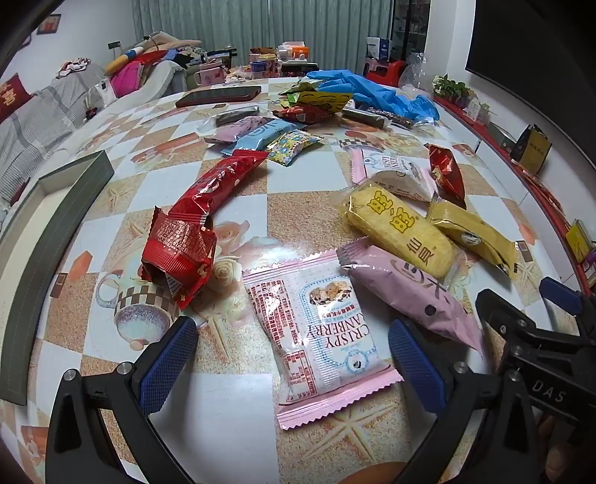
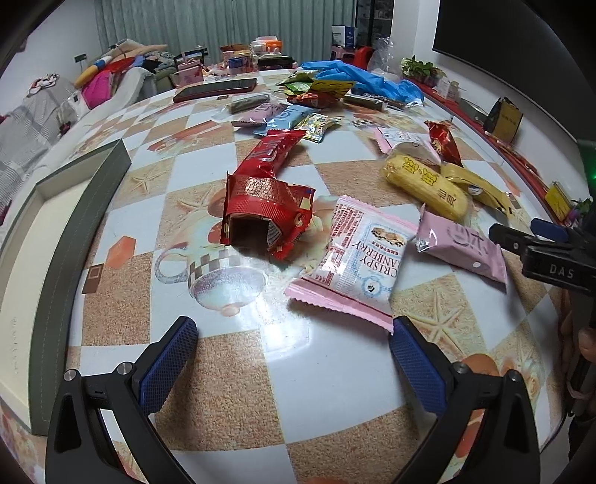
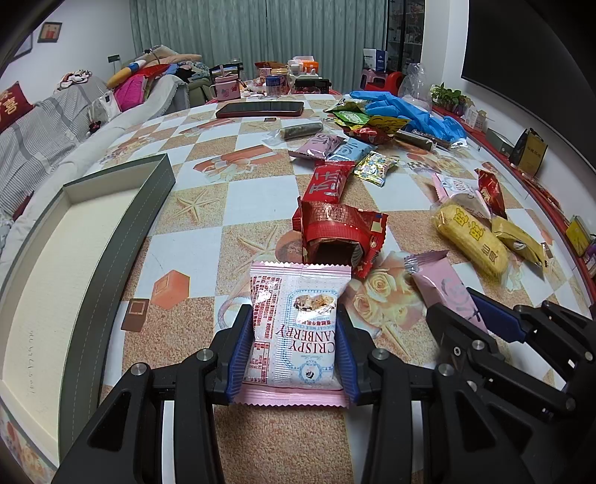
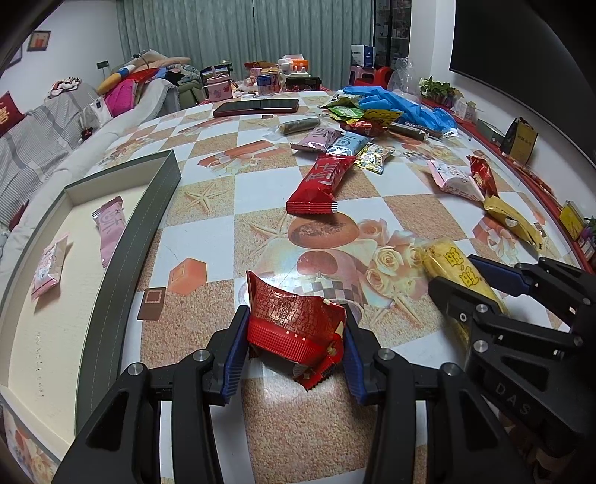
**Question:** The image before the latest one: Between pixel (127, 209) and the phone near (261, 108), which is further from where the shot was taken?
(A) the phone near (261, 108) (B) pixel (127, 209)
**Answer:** A

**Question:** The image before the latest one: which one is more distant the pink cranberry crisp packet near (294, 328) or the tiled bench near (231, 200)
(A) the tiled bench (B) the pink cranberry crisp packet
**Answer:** A

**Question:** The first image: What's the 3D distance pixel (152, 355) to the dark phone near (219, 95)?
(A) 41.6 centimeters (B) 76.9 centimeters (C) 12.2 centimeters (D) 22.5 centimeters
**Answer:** A

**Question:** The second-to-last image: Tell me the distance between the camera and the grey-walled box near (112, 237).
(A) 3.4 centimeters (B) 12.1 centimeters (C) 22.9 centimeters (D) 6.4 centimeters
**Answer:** B

